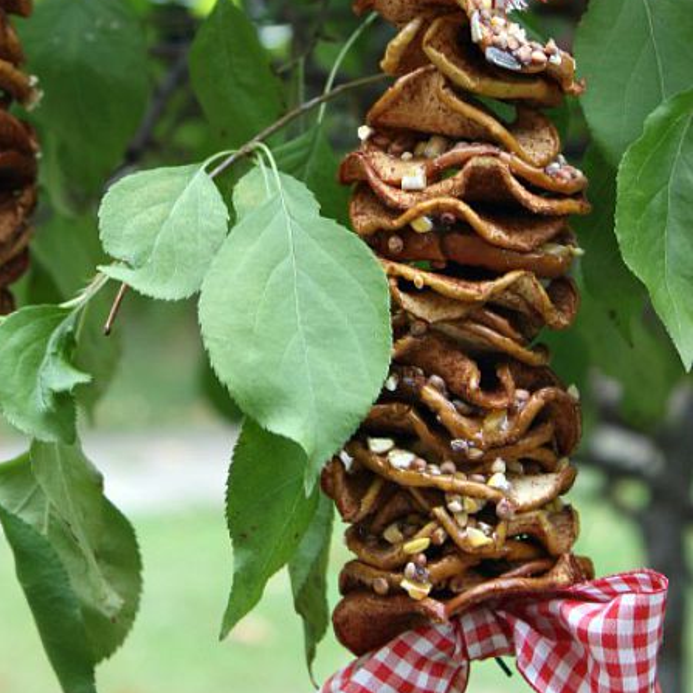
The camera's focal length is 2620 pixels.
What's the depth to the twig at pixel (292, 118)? 0.867 metres
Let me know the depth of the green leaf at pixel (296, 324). 0.738 metres
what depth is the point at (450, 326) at 0.764 metres
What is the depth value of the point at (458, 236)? 0.766 metres
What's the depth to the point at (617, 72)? 0.833 metres
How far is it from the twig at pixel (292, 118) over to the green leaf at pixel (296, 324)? 0.141 metres
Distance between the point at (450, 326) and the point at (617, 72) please 0.117 metres
